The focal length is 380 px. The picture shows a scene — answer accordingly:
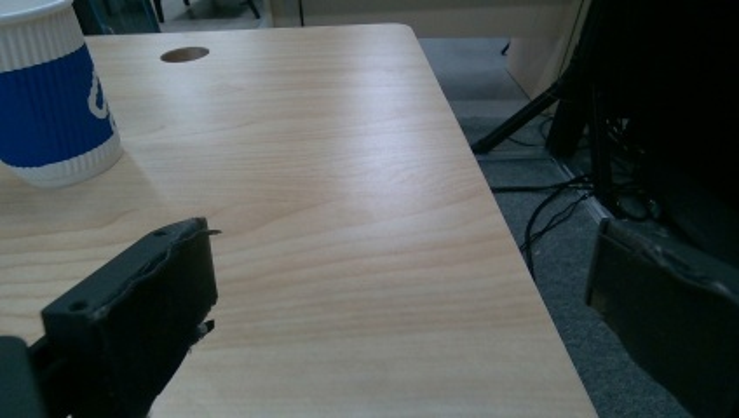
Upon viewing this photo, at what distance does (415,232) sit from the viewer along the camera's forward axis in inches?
7.41

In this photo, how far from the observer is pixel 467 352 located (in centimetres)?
13.9

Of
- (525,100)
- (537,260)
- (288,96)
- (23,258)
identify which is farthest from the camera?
(525,100)

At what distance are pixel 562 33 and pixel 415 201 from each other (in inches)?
65.41

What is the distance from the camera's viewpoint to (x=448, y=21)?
4.818 ft

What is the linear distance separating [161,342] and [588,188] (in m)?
1.286

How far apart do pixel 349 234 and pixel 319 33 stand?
0.344m

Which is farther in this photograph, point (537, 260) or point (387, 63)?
point (537, 260)

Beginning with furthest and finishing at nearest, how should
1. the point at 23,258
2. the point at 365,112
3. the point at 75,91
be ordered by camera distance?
the point at 365,112, the point at 75,91, the point at 23,258

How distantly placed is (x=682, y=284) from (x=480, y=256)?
0.113 metres

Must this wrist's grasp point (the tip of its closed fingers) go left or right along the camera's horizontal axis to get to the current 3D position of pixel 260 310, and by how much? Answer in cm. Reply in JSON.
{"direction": "left", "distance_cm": 5.3}

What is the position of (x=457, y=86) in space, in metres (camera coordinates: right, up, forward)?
(0.455, 0.625, 1.932)

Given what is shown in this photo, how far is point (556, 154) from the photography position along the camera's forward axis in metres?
1.353

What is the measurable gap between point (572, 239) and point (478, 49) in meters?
1.709

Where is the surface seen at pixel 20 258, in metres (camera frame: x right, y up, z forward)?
(-0.166, -0.024, 0.179)

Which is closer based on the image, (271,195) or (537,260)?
(271,195)

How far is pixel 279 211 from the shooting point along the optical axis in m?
0.202

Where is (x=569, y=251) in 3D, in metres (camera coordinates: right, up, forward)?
(0.535, -0.115, 1.006)

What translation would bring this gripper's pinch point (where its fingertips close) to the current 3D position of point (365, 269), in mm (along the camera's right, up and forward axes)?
(-10, -21, 59)

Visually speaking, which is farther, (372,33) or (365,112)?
(372,33)

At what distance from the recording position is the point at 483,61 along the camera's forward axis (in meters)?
2.198

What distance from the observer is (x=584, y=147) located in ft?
4.509

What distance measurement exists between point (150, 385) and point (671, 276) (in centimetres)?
9.1

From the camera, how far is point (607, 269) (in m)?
0.080

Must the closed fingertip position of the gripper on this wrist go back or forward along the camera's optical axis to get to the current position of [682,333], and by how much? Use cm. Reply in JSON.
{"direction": "back", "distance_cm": 4.9}

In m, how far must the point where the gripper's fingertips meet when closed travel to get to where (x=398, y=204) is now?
0.093

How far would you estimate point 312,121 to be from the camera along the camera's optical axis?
0.917 ft
